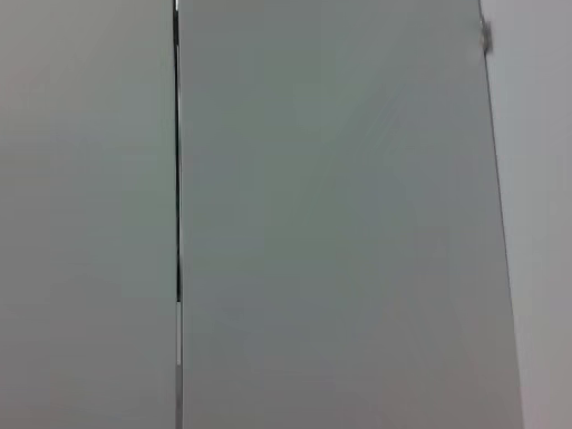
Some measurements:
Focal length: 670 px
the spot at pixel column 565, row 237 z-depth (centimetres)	77
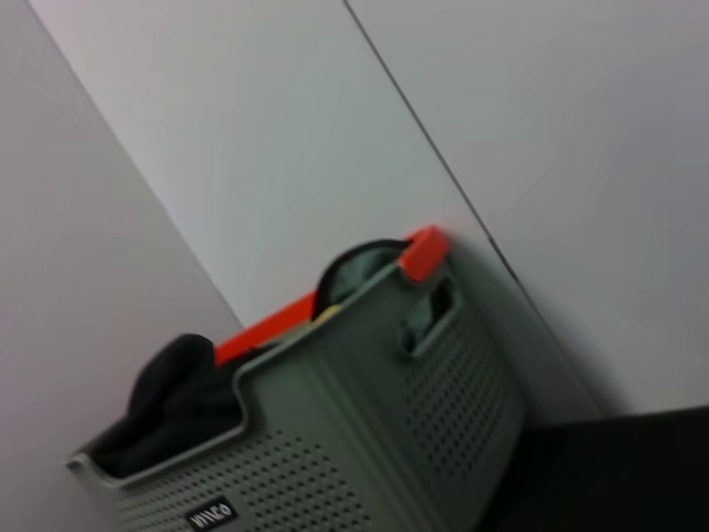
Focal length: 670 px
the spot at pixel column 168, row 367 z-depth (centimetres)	60
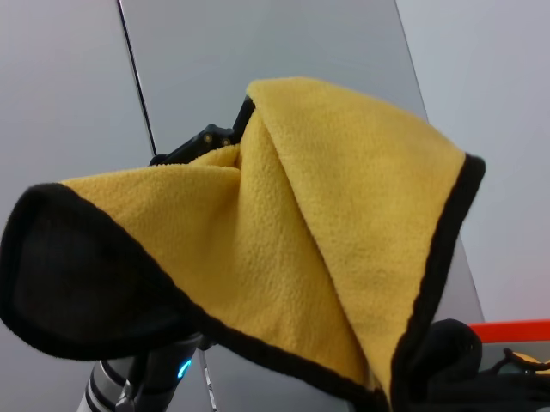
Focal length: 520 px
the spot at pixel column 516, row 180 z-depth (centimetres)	66
